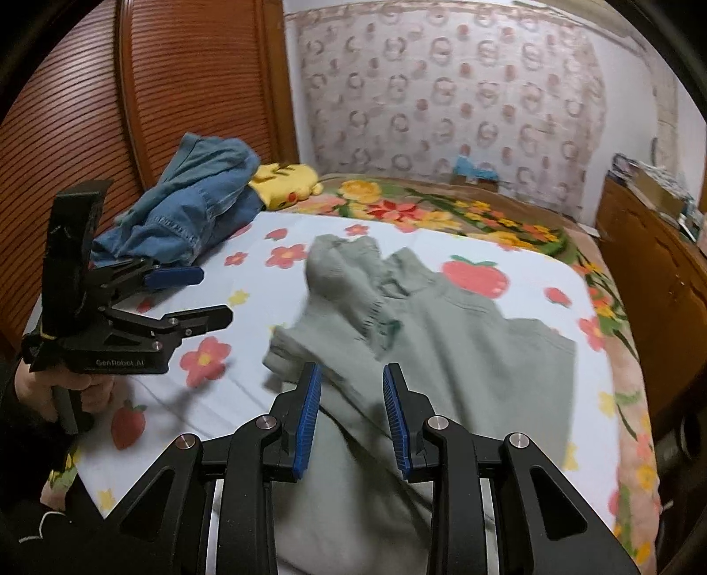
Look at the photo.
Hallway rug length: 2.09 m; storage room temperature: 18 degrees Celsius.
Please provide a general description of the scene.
The photo shows a bedroom in which a grey garment lies on a bed covered with a white sheet bearing flowers and strawberries. Folded denim and a yellow plush item rest near the head of the bed, with a patterned curtain behind and wooden furniture on both sides. Black grippers with blue tips appear in the foreground, and a hand holds another black gripper device at the left.

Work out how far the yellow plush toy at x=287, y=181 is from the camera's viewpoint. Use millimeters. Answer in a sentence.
The distance between the lens and the yellow plush toy at x=287, y=181 is 1026 mm.

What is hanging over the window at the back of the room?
It is a light-coloured curtain with a pattern of rings.

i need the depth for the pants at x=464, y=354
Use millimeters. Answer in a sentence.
The depth of the pants at x=464, y=354 is 195 mm.

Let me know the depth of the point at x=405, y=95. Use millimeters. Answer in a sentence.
The point at x=405, y=95 appears at a camera distance of 1460 mm.

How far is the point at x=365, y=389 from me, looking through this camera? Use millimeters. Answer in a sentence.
Relative to the camera, the point at x=365, y=389 sits at a depth of 147 mm.

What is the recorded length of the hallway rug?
The recorded length of the hallway rug is 2.09 m.

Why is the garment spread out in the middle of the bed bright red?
The garment spread out in the middle of the bed is not bright red; it is grey.

